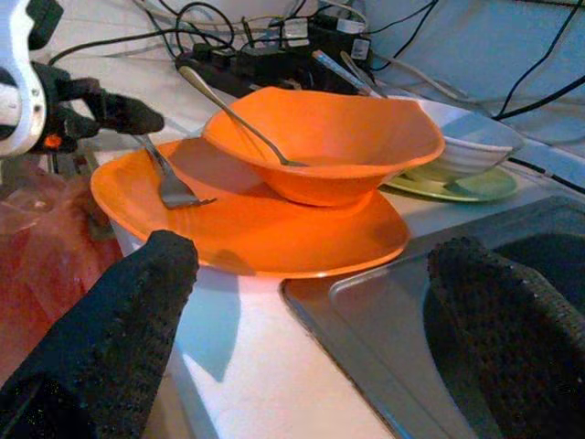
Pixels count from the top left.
What's farther from the viewpoint: the spot at [343, 258] or the spot at [370, 112]? Answer: The spot at [370, 112]
Can you see whether the spot at [186, 405] or the spot at [206, 228] is farther from the camera? Answer: The spot at [206, 228]
What is the depth value of the spot at [569, 347]? Answer: Approximately 0.060 m
Where along the depth axis is the spot at [47, 153], counting from the camera? Answer: Approximately 0.267 m
If you measured straight from the spot at [186, 405] to the spot at [370, 112] with a ruler, what would you get? Answer: Approximately 0.283 m
Could you check if the spot at [126, 79] is closer to the camera than 0.37 m? Answer: No
